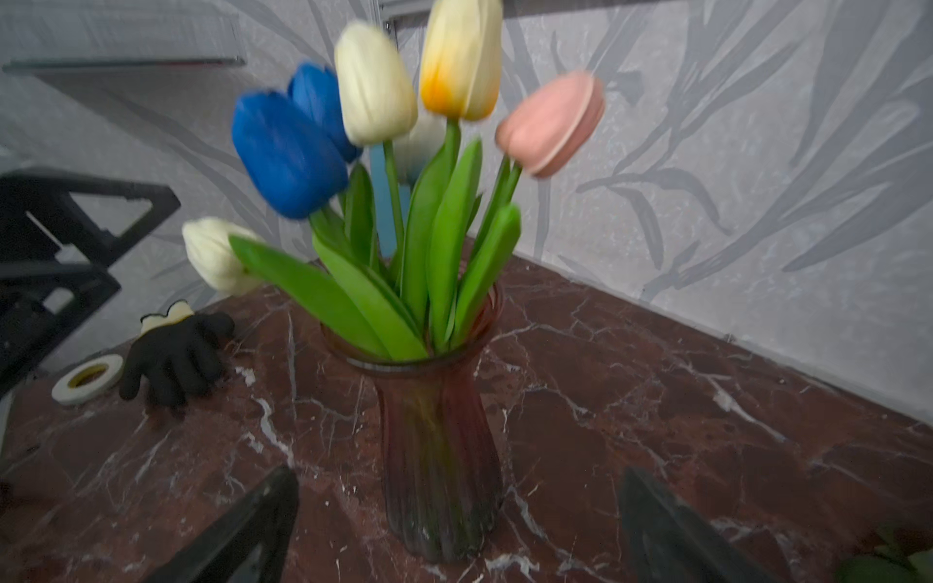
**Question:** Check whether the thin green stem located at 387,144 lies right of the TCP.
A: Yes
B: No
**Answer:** B: No

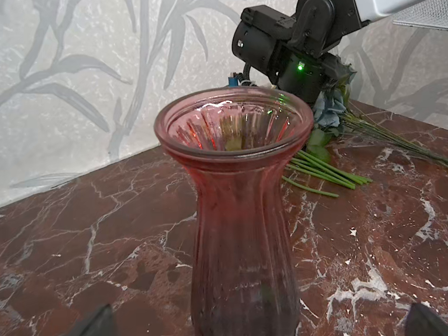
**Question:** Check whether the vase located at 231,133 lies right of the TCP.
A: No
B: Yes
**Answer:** A: No

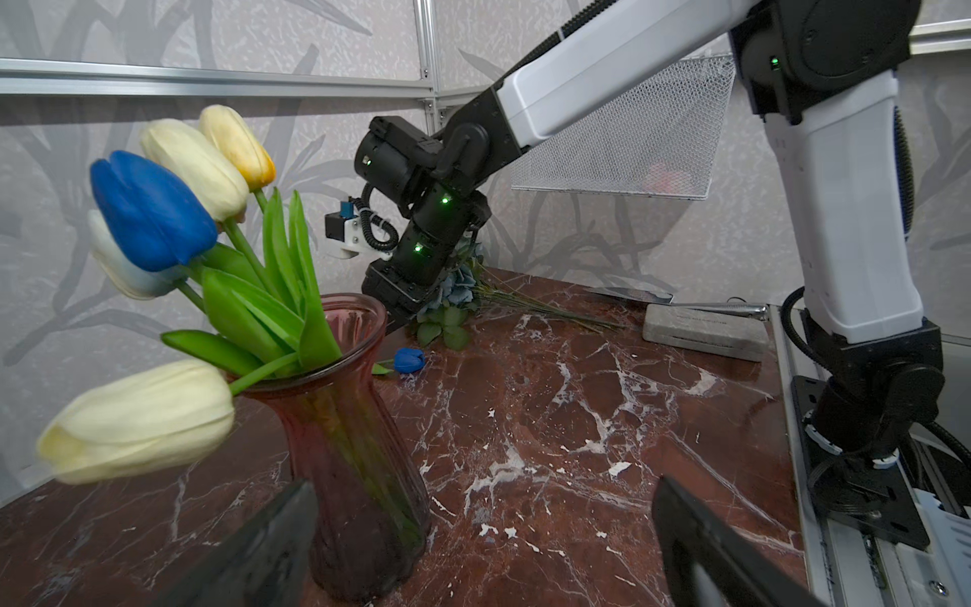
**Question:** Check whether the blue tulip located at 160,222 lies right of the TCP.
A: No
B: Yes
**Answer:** A: No

